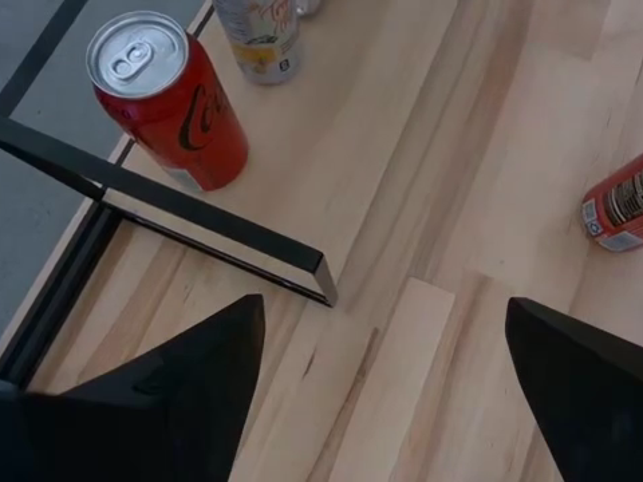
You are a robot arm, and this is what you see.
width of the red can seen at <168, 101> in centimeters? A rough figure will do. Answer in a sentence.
To fit around the red can seen at <168, 101>, the fingers should spread 6 centimetres.
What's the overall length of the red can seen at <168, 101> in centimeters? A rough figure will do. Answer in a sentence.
Judging from the image, the red can seen at <168, 101> is about 12 centimetres long.
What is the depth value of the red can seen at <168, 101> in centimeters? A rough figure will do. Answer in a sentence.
The estimated depth of the red can seen at <168, 101> from the camera is 23 centimetres.
